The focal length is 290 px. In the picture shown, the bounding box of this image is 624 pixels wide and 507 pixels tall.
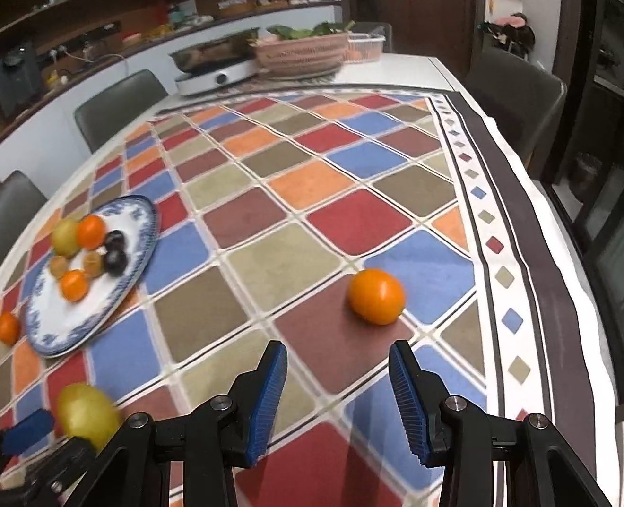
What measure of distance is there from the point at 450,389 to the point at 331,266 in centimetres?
11.9

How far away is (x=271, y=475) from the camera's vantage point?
0.123 m

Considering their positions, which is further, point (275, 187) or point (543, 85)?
point (543, 85)

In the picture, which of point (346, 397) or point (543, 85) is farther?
point (543, 85)

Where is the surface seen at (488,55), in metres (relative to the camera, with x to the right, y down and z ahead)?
(0.408, -0.492, 0.486)

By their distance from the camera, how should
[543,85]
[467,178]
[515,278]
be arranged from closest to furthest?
[515,278] < [467,178] < [543,85]

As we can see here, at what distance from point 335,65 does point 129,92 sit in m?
0.724

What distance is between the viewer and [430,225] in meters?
0.231

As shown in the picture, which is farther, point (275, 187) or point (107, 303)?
point (275, 187)

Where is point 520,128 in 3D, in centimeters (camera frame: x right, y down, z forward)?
(33.8, -21.5, 35.9)

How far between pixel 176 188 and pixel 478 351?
354 millimetres

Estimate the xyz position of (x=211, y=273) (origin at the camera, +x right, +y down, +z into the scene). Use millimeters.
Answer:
(-82, 15, 225)

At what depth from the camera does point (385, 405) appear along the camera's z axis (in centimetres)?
14.2

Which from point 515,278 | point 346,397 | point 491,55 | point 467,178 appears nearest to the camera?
point 346,397

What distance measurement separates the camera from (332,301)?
19.4 centimetres

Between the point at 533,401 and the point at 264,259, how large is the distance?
0.218 meters

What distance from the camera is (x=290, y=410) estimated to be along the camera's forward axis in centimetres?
14.8

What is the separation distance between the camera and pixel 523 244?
0.203 metres

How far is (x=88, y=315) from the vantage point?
206 mm

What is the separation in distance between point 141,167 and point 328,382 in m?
0.435

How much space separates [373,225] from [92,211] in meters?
0.365

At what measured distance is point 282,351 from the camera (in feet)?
0.350

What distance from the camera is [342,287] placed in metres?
0.200
